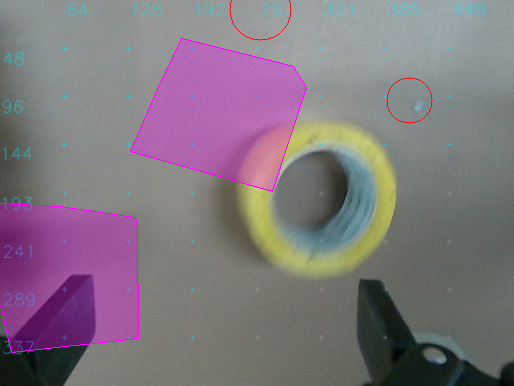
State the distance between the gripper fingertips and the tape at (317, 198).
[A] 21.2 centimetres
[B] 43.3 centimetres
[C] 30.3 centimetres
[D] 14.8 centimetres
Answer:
[A] 21.2 centimetres
